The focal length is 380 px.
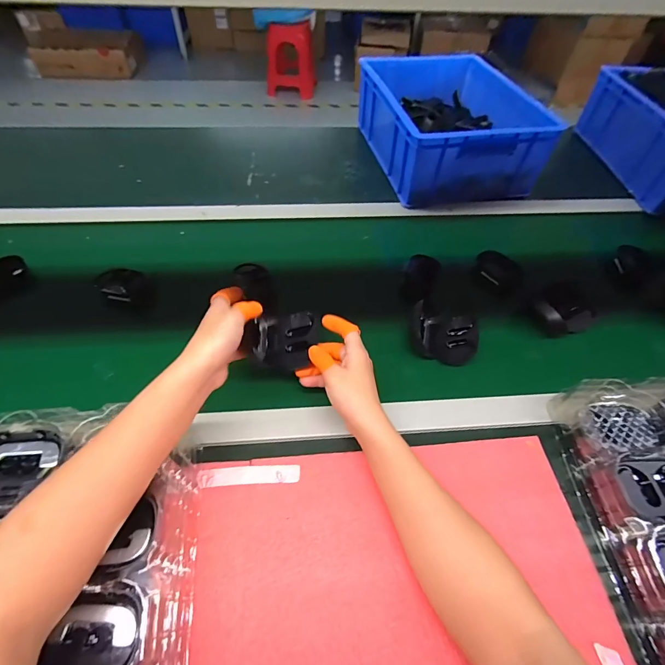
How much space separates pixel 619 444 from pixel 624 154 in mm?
739

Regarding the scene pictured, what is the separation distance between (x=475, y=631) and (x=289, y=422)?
257 millimetres

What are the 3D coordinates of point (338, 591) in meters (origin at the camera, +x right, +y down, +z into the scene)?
(0.006, 0.255, 0.370)

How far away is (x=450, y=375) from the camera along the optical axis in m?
0.749

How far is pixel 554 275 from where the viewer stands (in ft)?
2.055

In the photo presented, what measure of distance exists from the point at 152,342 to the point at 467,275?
1.781 ft

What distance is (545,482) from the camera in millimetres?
433

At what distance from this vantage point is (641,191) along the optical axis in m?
0.803

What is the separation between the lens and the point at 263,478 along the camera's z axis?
0.430m

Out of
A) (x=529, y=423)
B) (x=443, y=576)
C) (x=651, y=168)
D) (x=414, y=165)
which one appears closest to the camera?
(x=443, y=576)

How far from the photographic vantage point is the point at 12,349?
58.2 cm

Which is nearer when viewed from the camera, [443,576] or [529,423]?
[443,576]

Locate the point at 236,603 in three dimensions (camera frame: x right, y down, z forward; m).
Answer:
(-0.092, 0.259, 0.361)

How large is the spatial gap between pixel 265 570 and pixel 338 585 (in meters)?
0.074

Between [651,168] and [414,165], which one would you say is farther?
[651,168]

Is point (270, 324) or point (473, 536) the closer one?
point (473, 536)

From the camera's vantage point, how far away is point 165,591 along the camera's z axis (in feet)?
1.050

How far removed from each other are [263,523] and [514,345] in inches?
20.48

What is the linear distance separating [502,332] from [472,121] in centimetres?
53.2

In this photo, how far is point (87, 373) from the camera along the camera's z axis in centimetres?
53.2

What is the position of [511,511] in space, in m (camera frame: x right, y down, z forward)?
(0.200, 0.200, 0.421)

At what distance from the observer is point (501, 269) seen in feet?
2.128

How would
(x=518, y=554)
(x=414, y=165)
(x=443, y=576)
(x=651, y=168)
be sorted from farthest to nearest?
1. (x=651, y=168)
2. (x=414, y=165)
3. (x=518, y=554)
4. (x=443, y=576)
